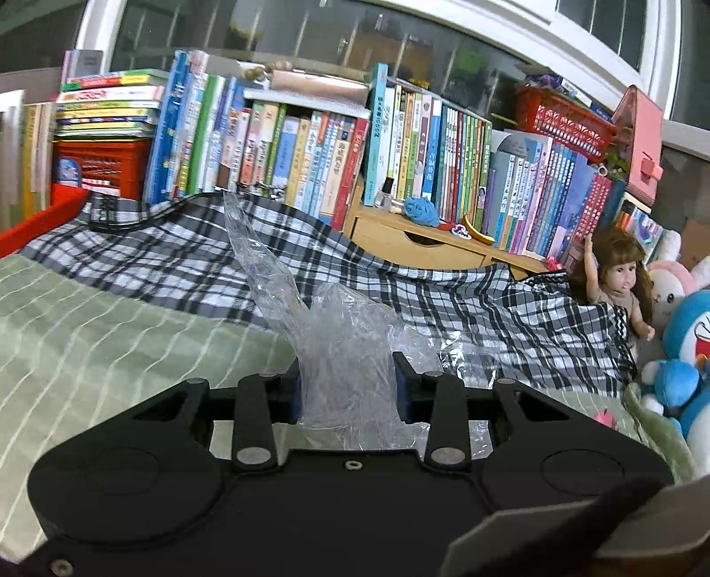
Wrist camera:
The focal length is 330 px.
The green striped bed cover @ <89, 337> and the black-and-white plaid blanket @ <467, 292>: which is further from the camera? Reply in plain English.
Between the green striped bed cover @ <89, 337> and the black-and-white plaid blanket @ <467, 292>, the object deeper in the scene is the black-and-white plaid blanket.
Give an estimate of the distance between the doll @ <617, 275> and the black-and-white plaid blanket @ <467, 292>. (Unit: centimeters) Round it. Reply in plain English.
The real-world distance between the doll @ <617, 275> and the black-and-white plaid blanket @ <467, 292> is approximately 29 centimeters.
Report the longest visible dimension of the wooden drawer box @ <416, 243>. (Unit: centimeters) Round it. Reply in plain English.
At full length, the wooden drawer box @ <416, 243> measures close to 21 centimeters.
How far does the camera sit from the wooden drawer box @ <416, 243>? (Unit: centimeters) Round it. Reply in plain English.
The wooden drawer box @ <416, 243> has a depth from the camera of 56 centimeters.
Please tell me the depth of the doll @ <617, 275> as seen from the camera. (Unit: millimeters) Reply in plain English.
The estimated depth of the doll @ <617, 275> from the camera is 448 millimeters.
